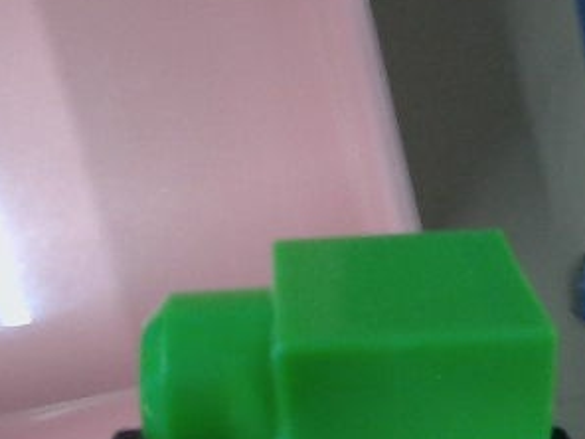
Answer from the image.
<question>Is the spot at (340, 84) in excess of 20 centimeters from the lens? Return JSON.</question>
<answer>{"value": true}</answer>
